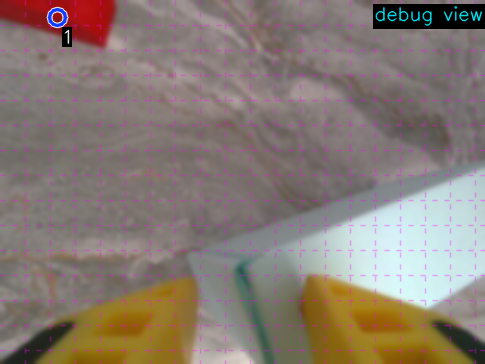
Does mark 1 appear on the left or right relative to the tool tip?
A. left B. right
A.
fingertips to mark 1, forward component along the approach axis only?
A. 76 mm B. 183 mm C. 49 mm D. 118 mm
D.
